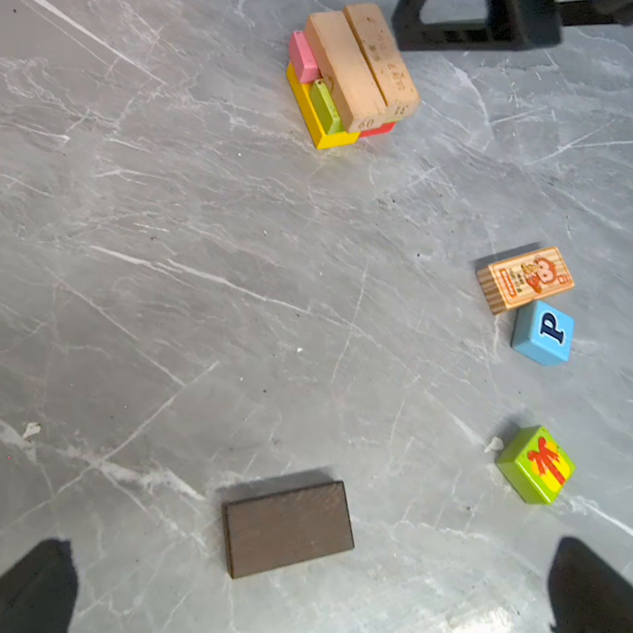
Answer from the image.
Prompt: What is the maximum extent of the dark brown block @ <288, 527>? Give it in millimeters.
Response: 59 mm.

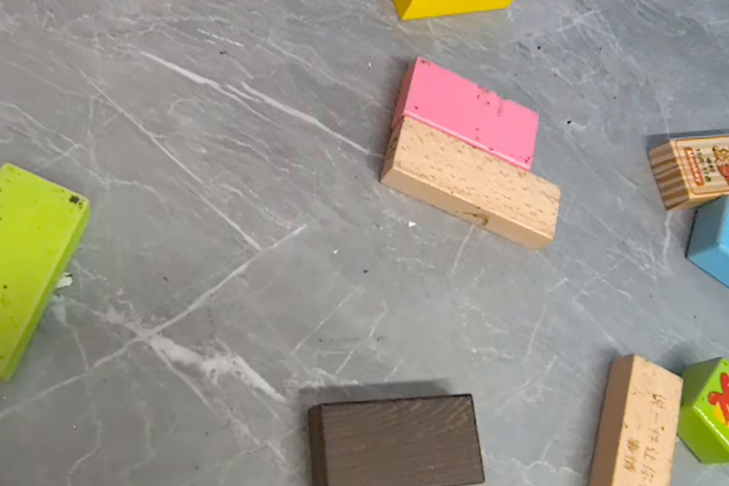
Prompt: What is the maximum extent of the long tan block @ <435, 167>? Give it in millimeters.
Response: 78 mm.

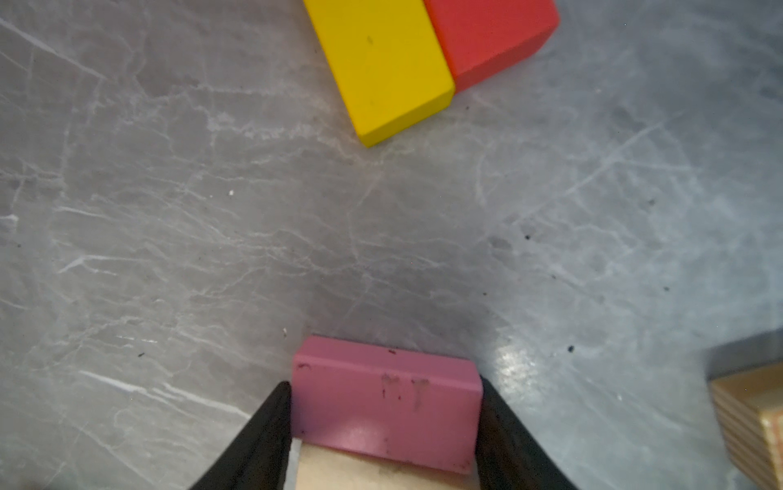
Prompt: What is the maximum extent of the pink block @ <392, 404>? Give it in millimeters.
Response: 59 mm.

